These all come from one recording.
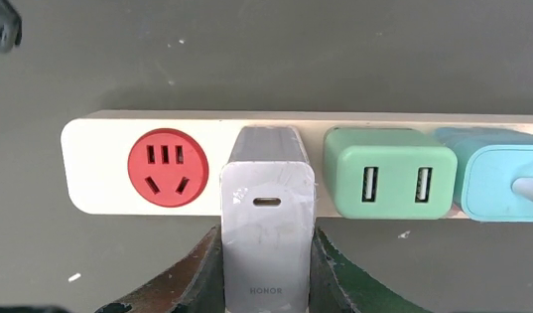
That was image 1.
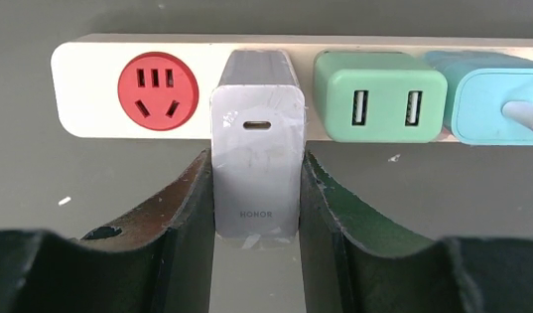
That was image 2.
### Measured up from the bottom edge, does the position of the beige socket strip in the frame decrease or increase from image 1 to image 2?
increase

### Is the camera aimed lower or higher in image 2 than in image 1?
lower

